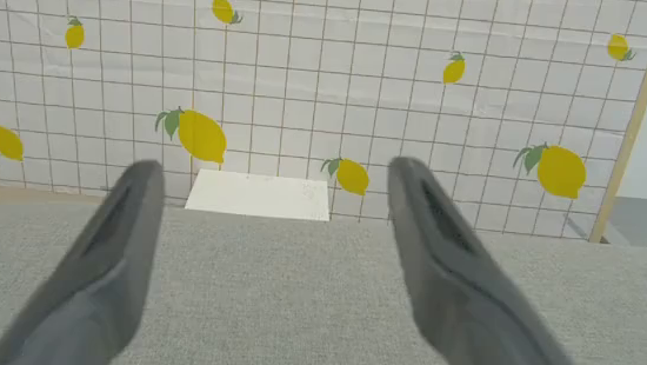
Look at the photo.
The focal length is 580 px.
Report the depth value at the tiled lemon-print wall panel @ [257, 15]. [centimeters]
approx. 84.8 centimeters
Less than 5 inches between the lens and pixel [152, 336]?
no
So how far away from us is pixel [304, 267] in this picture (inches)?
approx. 15.6 inches
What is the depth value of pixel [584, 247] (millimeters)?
approx. 473 millimeters
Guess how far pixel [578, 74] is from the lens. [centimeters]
approx. 90.6 centimeters
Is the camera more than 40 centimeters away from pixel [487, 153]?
yes
